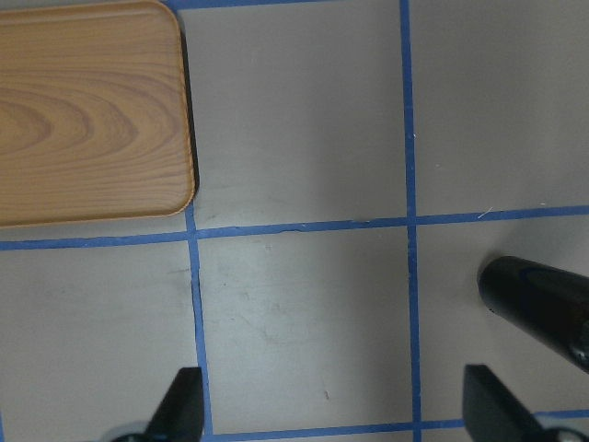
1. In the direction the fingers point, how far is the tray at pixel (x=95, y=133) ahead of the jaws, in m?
0.305 m
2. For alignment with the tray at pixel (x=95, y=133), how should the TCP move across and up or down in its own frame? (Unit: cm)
left 22.7 cm, then up 12.1 cm
